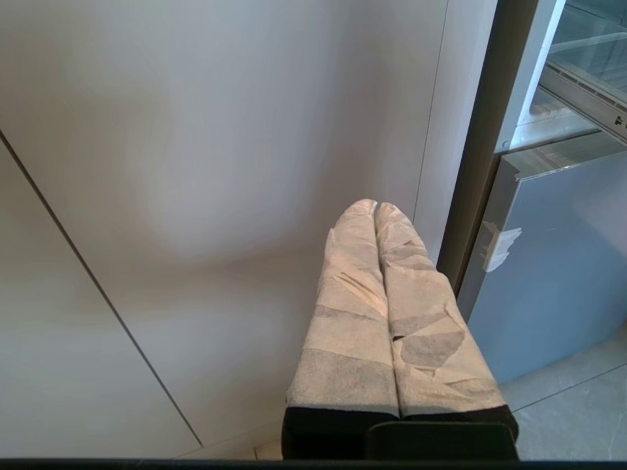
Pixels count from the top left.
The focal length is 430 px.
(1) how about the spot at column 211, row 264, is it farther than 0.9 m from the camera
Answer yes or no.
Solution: no
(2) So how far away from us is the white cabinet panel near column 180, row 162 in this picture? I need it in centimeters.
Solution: 46.9 cm, roughly.
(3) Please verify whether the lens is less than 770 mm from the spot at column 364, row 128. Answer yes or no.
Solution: yes
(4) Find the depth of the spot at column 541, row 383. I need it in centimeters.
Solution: 116.6 cm from the camera.
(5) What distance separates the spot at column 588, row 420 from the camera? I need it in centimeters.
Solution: Approximately 108.7 cm.
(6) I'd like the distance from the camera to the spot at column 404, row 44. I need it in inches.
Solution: Estimated at 18.2 in.
